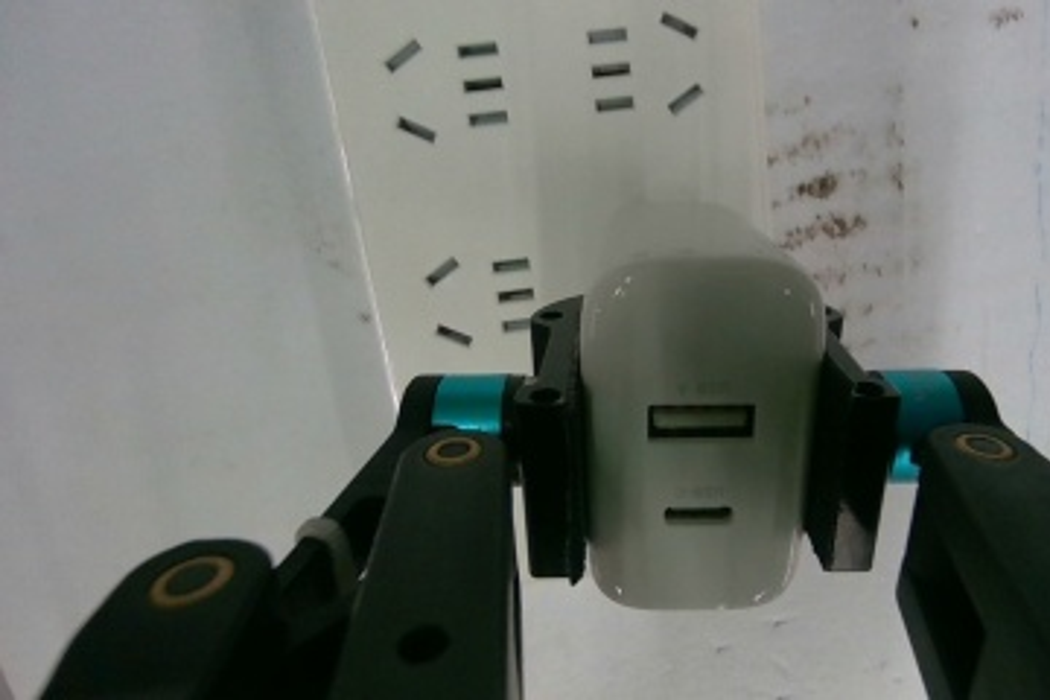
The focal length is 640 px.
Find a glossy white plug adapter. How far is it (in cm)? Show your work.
Position in the image: (701, 333)
Endpoints: (587, 406), (812, 406)
Size in the image = 812 - 587 = 225 px
Actual size ≈ 3.1 cm
Depth = focal length · actual size / size in the image = 640 · 3.1 / 225 = 8.8 cm
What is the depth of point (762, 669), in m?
0.195
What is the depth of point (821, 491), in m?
0.091
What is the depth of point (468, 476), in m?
0.070
